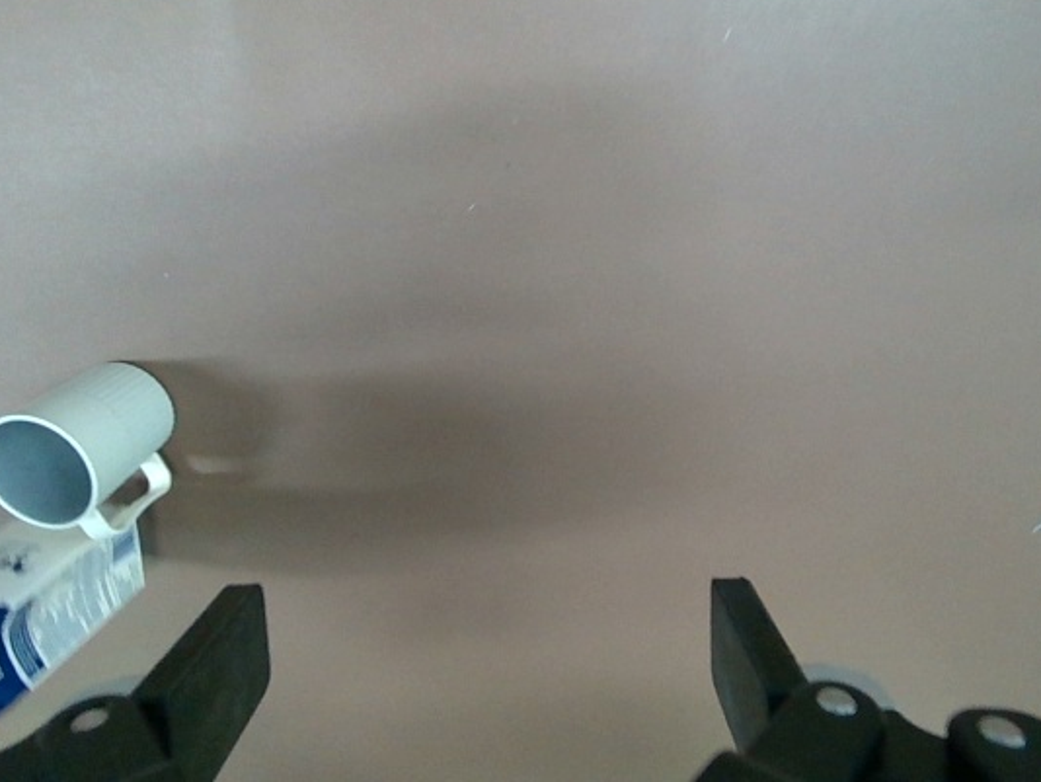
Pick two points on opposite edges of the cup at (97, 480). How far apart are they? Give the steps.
True span ≈ 10.8 cm
Edges: (51, 392), (123, 530)
Apparent span = √((123 − 51)² + (530 − 392)²) = 156 px
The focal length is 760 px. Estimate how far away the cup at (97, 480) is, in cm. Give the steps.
Depth = focal length × true span / apparent span = 760 × 10.8 / 156 = 52.6 cm
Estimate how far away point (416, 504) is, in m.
0.567
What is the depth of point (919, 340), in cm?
47.7
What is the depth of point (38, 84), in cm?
49.1
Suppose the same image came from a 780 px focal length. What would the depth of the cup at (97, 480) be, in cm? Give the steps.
Depth = focal length × true span / apparent span = 780 × 10.8 / 156 = 54.0 cm
